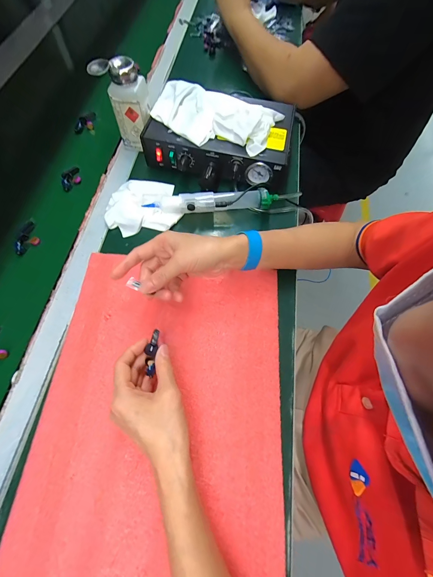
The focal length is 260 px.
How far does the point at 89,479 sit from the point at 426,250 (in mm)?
398

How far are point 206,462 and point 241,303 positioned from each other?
188 millimetres

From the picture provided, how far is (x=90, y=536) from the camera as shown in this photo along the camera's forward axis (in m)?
0.253

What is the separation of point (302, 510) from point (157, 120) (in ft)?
2.107

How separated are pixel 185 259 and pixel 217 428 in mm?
191

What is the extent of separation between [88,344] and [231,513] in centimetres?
24.1

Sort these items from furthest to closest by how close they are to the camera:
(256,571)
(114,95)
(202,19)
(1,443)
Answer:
(202,19) > (114,95) > (1,443) > (256,571)

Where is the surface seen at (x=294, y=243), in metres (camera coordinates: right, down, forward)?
(0.098, -0.057, 0.329)

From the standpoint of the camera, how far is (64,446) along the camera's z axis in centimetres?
28.1

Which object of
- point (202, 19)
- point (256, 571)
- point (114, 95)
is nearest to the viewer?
point (256, 571)

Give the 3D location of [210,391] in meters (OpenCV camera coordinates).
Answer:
(-0.007, 0.122, 0.309)

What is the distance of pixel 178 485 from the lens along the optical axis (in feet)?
0.717

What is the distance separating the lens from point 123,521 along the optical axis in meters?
0.260

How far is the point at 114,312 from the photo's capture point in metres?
0.343

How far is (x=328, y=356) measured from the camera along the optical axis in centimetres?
34.9

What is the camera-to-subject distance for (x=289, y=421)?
305 millimetres

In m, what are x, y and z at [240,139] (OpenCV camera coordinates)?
(0.037, -0.230, 0.405)

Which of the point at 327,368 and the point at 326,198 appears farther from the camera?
the point at 326,198

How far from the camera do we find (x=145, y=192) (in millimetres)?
410

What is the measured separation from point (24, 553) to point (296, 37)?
1050 mm

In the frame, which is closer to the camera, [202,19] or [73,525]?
[73,525]

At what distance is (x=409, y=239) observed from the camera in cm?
26.4

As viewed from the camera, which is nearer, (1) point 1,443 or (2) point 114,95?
(1) point 1,443
